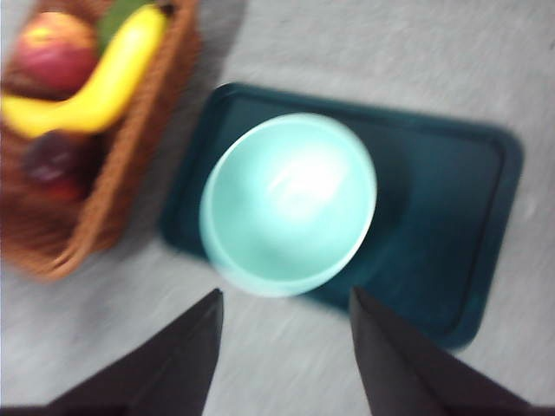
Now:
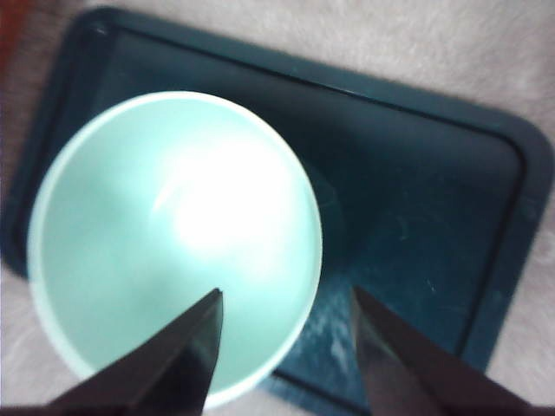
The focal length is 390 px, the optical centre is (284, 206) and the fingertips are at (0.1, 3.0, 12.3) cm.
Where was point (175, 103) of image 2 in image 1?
[286, 125]
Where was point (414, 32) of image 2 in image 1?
[428, 83]
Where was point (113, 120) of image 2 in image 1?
[247, 139]
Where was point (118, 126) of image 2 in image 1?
[250, 142]
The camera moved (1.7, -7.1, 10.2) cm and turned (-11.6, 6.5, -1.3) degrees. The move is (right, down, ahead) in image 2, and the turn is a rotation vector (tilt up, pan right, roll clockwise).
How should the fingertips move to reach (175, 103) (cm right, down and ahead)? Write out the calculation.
Match in image 1: (286, 125)
Lens distortion: small
Corrected for the turn = (286, 125) rotated by (11.6, -6.5, 1.3) degrees = (243, 36)
Parallax in x = 243 - 175 = 68 px
Pixels from centre = 243 - 284 = -41 px
Depth = (focal length · move right - pixels from centre · move ahead) / parallax = (390 · 1.7 - (-41) · 10.2) / 68 = (663 - (-418.2)) / 68 = 1081.2 / 68 = 15.9 cm
Right of the camera = (x - centre x) · depth / focal length = (175 - 284) · 15.9 / 390 = -4.4 cm
Down from the camera = (y - centre y) · depth / focal length = (103 - 206) · 15.9 / 390 = -4.2 cm
From the fingertips = (right, down, depth) - fingertips = (-4.4, -4.2, 15.9) - (0.1, 3.0, 12.3) = (-4.5, -7.2, 3.6) cm
Would closing now pinch that exact spot? no
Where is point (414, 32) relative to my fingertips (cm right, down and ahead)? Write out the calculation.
Match in image 1: (428, 83)
Lens distortion: small
Corrected for the turn = (428, 83) rotated by (11.6, -6.5, 1.3) degrees = (393, -1)
Parallax in y = -1 - 32 = -33 px
Pixels from centre = -1 - 206 = -207 px
Depth = (focal length · move down - pixels from centre · move ahead) / parallax = (390 · (-7.1) - (-207) · 10.2) / (-33) = (-2769 - (-2111.4)) / (-33) = -657.6 / (-33) = 19.9 cm
Right of the camera = (x - centre x) · depth / focal length = (414 - 284) · 19.9 / 390 = 6.6 cm
Down from the camera = (y - centre y) · depth / focal length = (32 - 206) · 19.9 / 390 = -8.9 cm
From the fingertips = (right, down, depth) - fingertips = (6.6, -8.9, 19.9) - (0.1, 3.0, 12.3) = (6.5, -11.9, 7.6) cm
Would closing now pinch that exact spot? no
